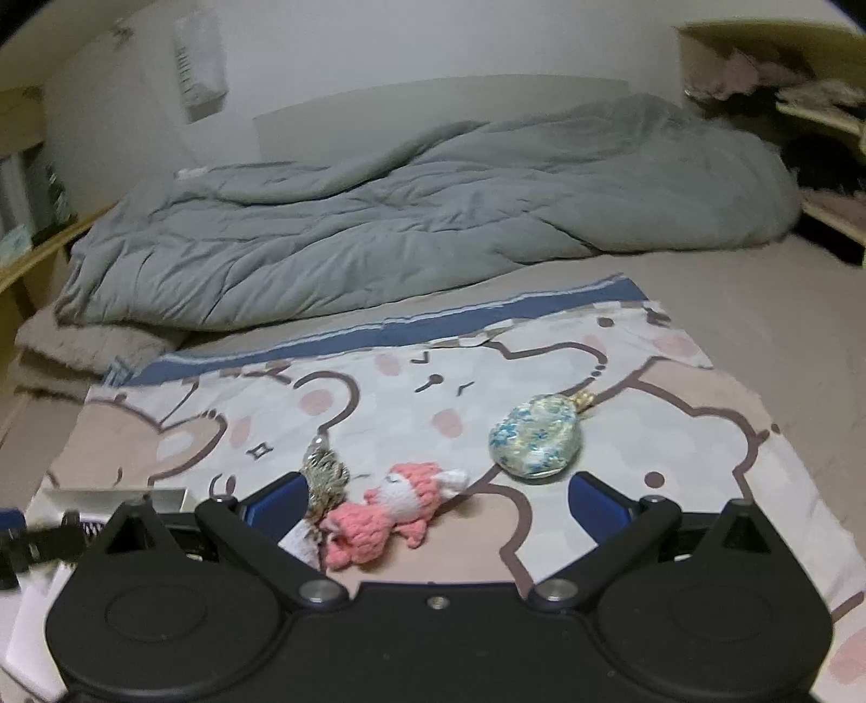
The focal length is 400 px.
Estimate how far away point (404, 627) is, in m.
0.049
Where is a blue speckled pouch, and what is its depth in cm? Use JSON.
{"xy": [539, 438], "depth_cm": 35.9}
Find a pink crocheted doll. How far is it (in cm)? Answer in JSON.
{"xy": [410, 494], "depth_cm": 32.0}
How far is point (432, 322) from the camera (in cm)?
60.2
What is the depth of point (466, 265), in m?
0.699
